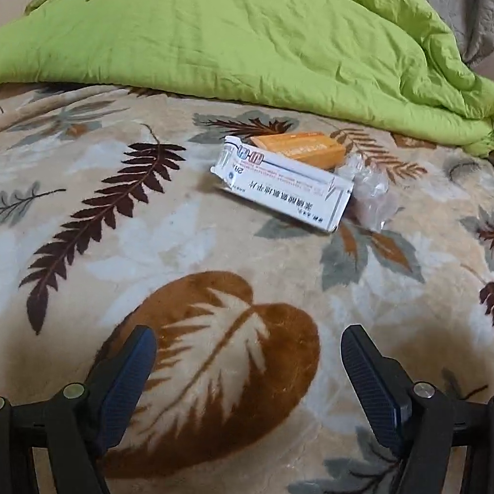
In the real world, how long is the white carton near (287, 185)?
I'd guess 11.7 centimeters.
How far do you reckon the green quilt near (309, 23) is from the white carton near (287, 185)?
The distance is about 42.1 centimeters.
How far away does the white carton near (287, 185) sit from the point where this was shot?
Depth: 25.4 centimeters.
